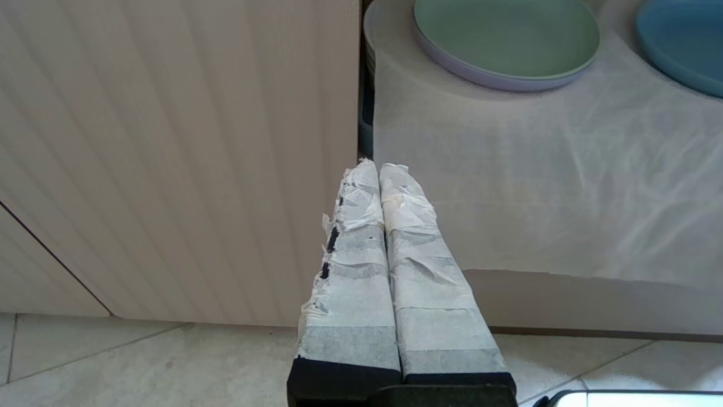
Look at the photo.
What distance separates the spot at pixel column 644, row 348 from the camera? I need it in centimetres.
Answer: 72.7
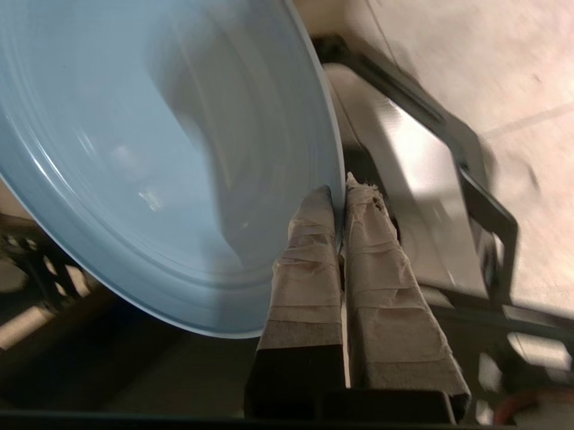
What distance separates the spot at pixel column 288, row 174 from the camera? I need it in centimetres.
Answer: 15.7
